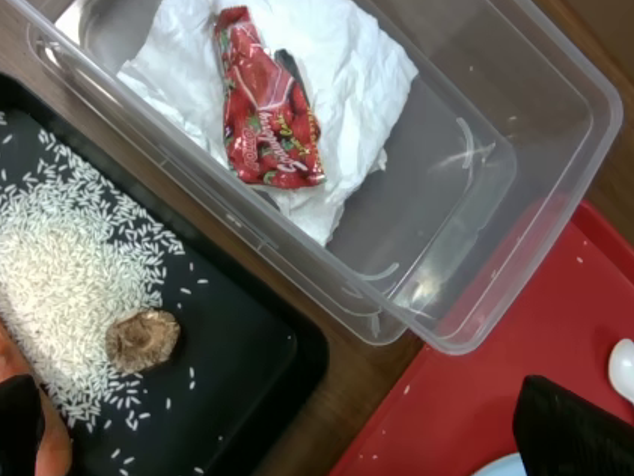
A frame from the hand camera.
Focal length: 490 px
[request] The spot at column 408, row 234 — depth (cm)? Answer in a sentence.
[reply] Judging by eye, the spot at column 408, row 234 is 36.1 centimetres from the camera.
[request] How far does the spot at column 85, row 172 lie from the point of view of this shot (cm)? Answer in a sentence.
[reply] The image puts the spot at column 85, row 172 at a depth of 29.8 centimetres.
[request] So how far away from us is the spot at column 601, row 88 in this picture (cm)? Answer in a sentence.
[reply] The spot at column 601, row 88 appears at a camera distance of 28.8 centimetres.
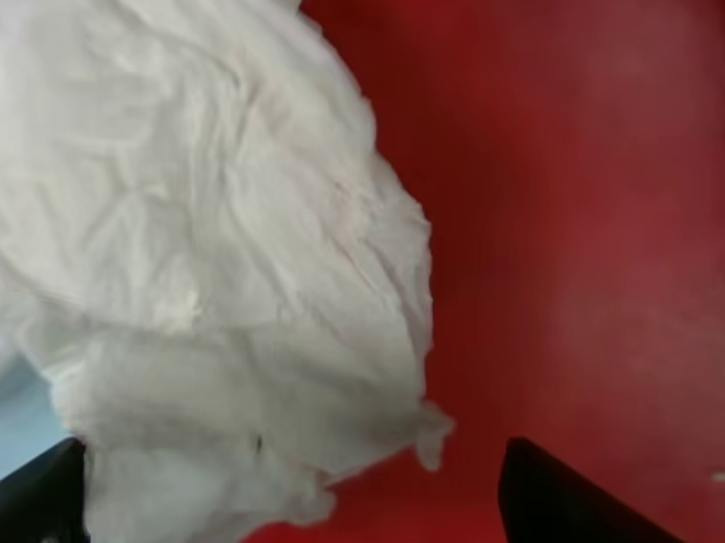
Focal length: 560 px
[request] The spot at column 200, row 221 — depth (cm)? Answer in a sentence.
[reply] Judging by eye, the spot at column 200, row 221 is 7.6 centimetres from the camera.
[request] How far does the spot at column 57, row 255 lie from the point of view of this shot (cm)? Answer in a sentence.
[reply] The image puts the spot at column 57, row 255 at a depth of 7.2 centimetres.
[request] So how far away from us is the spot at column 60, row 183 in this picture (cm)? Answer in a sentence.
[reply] The spot at column 60, row 183 appears at a camera distance of 7.1 centimetres.
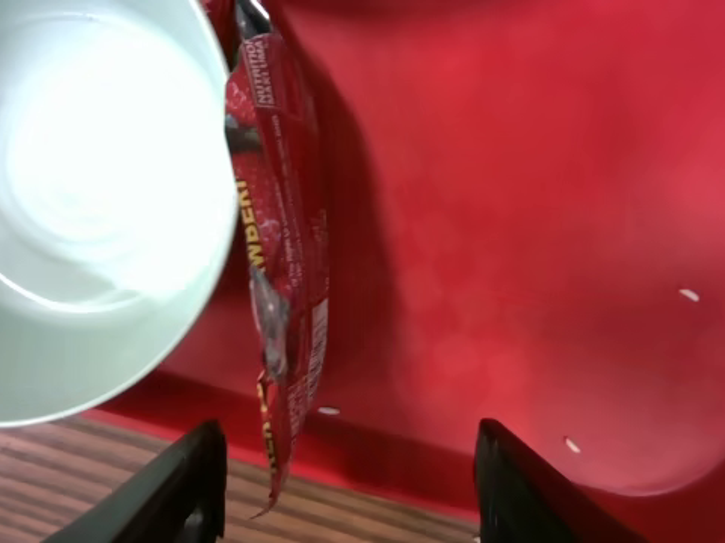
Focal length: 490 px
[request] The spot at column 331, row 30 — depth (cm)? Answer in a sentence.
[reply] Judging by eye, the spot at column 331, row 30 is 14.3 centimetres from the camera.
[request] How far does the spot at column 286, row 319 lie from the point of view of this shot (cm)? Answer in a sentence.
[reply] The image puts the spot at column 286, row 319 at a depth of 10.1 centimetres.
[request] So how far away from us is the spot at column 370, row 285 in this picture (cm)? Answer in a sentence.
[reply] The spot at column 370, row 285 appears at a camera distance of 15.4 centimetres.
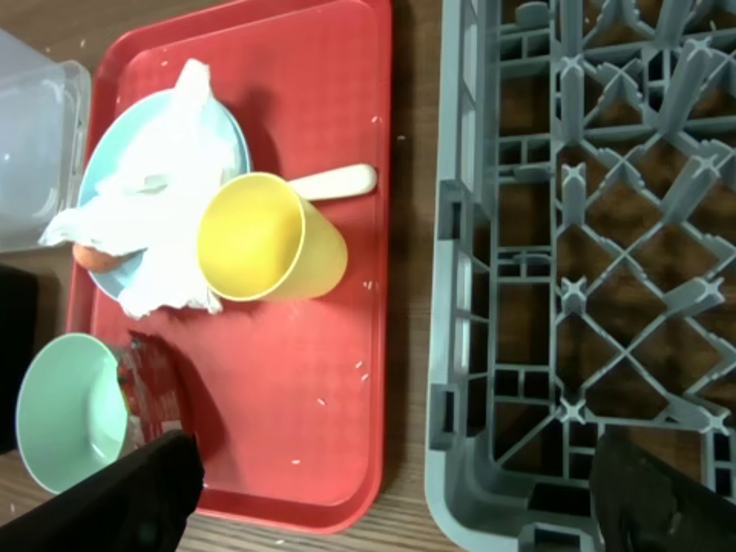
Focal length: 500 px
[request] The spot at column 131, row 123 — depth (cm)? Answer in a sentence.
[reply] Judging by eye, the spot at column 131, row 123 is 44.5 centimetres from the camera.
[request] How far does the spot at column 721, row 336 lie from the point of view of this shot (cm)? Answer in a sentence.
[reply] The image puts the spot at column 721, row 336 at a depth of 25.8 centimetres.
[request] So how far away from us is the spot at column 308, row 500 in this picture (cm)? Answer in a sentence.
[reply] The spot at column 308, row 500 appears at a camera distance of 34.6 centimetres.
